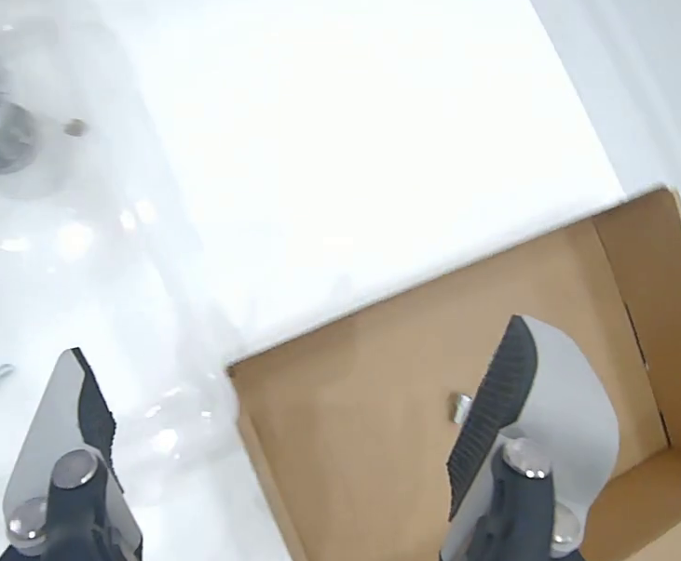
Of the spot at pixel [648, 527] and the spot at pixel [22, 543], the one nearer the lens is the spot at pixel [22, 543].
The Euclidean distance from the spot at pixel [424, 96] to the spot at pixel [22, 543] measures 33 cm.
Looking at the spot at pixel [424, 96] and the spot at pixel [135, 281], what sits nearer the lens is the spot at pixel [135, 281].
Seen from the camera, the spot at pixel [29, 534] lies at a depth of 7 cm.
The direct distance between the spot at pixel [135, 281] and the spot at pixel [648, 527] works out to 35 cm.
